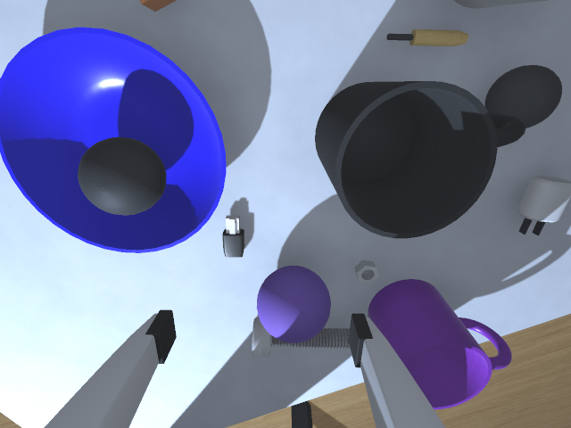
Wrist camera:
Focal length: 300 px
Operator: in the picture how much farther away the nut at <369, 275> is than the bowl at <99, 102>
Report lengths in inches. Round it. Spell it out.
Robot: Three inches
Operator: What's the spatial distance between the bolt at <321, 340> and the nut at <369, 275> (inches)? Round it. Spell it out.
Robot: Three inches
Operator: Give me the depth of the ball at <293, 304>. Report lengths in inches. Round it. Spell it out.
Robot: Nine inches
